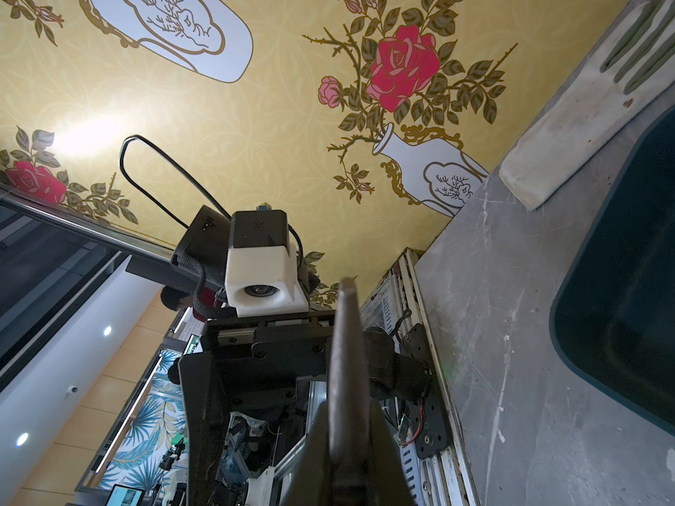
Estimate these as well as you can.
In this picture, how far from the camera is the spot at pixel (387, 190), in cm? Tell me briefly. The spot at pixel (387, 190) is at a depth of 61.6 centimeters.
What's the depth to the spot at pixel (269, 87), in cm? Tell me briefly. Seen from the camera, the spot at pixel (269, 87) lies at a depth of 52.3 centimeters.
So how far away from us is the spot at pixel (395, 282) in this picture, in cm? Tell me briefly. From the lens, the spot at pixel (395, 282) is about 67.5 centimeters away.
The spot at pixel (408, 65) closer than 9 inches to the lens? no
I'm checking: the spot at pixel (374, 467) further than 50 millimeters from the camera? yes
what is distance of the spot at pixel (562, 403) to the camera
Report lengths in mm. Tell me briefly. The distance from the camera to the spot at pixel (562, 403) is 287 millimeters.
